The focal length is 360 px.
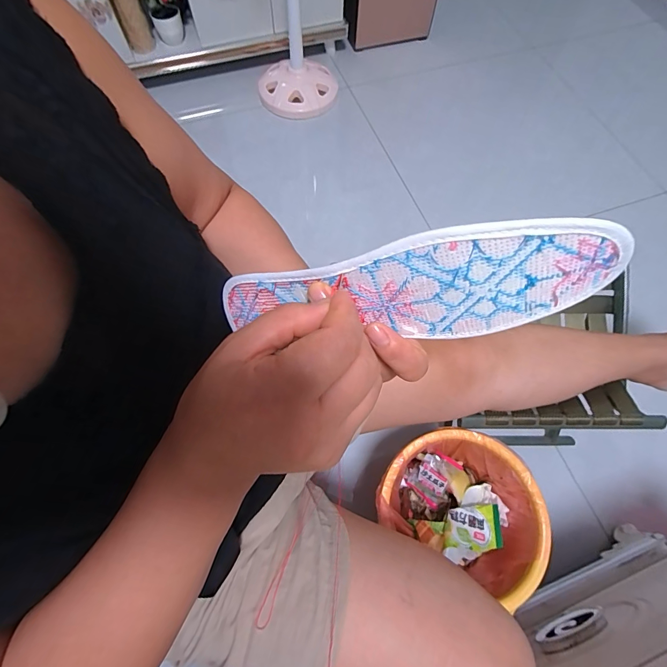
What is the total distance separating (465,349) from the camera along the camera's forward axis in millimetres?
537

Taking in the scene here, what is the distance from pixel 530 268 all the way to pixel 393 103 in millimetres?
1389

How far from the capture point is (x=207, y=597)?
331mm

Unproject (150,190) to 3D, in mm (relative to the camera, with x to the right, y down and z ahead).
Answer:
(-123, -96, 245)

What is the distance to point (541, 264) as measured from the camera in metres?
0.181

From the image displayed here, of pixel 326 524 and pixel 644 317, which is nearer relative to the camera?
pixel 326 524

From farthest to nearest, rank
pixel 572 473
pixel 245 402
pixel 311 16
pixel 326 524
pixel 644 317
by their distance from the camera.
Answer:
pixel 311 16 > pixel 644 317 > pixel 572 473 > pixel 326 524 > pixel 245 402

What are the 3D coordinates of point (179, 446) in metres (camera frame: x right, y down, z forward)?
(-0.078, 0.058, 0.185)

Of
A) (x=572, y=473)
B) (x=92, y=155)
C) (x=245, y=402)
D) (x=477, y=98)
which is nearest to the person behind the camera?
(x=245, y=402)

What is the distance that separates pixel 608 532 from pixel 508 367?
53.9 centimetres

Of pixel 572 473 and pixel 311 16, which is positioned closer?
pixel 572 473

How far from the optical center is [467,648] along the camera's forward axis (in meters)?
0.316

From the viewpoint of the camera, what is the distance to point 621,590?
1.905 ft

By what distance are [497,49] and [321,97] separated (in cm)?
74.7

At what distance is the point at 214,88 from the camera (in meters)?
1.250

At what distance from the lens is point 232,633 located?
13.15 inches

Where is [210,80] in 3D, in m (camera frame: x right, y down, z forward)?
(-0.422, -0.868, 1.245)

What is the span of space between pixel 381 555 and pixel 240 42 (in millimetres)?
1518

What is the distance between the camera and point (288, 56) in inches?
49.22

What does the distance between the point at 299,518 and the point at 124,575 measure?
9.05 inches

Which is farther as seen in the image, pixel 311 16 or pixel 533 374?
pixel 311 16

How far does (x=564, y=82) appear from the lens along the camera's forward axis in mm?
1348

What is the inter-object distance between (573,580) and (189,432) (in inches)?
31.06
